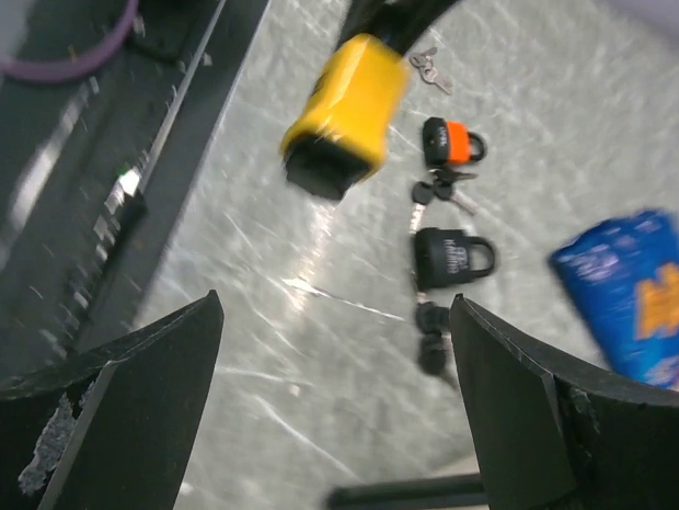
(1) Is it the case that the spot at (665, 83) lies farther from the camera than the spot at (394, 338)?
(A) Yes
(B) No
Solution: A
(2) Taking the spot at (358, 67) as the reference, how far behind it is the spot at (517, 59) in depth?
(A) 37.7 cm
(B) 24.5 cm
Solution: A
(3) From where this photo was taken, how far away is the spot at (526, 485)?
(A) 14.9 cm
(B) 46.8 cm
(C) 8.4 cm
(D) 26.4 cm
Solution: C
